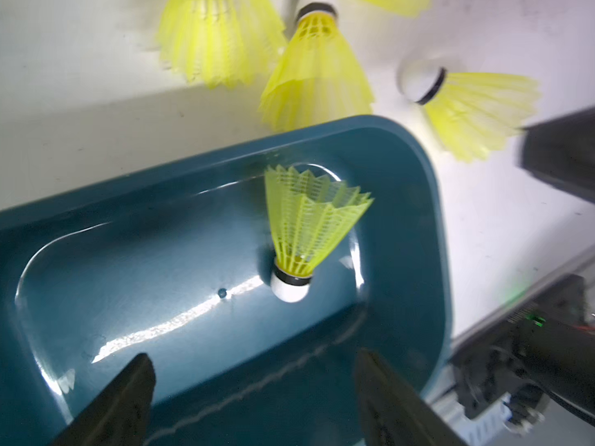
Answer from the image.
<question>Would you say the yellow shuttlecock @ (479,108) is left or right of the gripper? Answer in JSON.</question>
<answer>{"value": "right"}</answer>
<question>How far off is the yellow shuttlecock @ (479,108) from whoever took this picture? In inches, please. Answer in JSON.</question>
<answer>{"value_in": 7.6}</answer>
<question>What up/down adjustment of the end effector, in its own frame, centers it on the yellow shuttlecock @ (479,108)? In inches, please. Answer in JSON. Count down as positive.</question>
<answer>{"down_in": -2.4}</answer>
